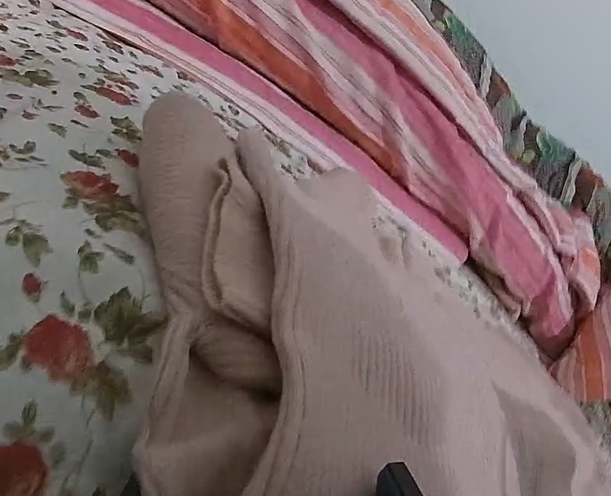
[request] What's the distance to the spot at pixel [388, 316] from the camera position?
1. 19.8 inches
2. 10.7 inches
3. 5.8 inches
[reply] 3
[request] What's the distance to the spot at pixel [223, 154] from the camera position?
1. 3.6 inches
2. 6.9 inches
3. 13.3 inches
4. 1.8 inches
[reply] 2
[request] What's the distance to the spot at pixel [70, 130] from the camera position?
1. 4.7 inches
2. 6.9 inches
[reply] 2
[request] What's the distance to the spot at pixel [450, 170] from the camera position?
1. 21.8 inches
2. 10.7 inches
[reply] 1
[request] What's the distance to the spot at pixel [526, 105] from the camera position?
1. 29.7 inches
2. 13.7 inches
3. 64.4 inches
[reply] 1
